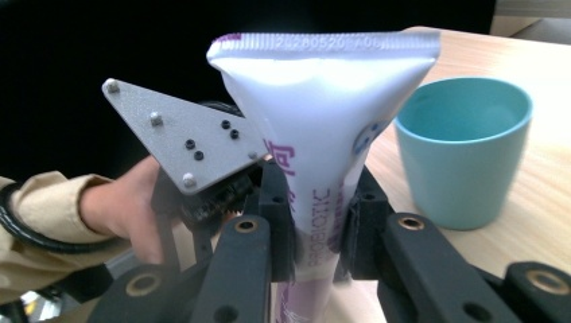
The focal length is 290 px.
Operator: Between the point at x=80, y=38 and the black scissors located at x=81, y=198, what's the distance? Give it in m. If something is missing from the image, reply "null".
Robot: null
